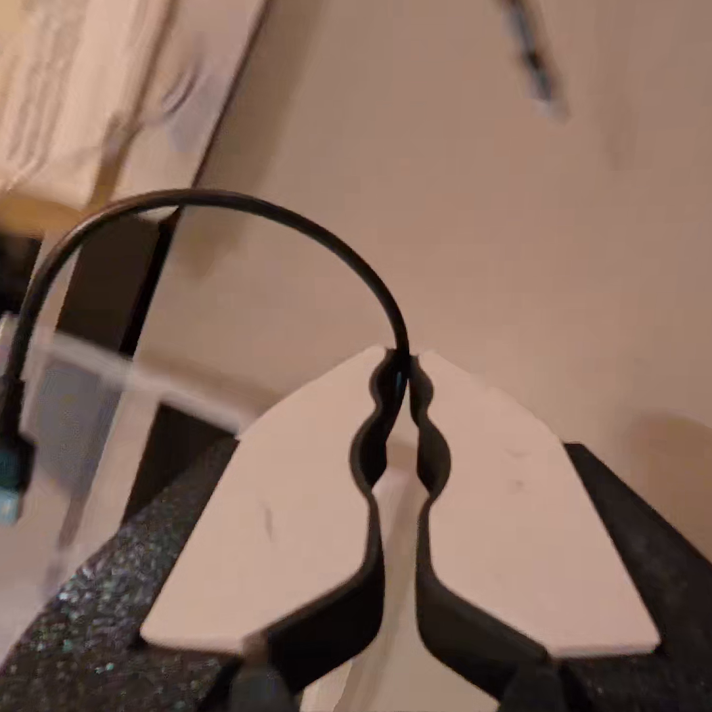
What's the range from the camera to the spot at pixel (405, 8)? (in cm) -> About 38.7 cm
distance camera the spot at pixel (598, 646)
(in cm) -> About 5.8 cm
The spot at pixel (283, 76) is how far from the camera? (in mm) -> About 435 mm
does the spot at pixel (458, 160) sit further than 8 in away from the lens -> Yes
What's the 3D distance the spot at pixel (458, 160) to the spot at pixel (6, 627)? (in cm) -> About 45.2 cm
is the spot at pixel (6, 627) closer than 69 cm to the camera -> Yes
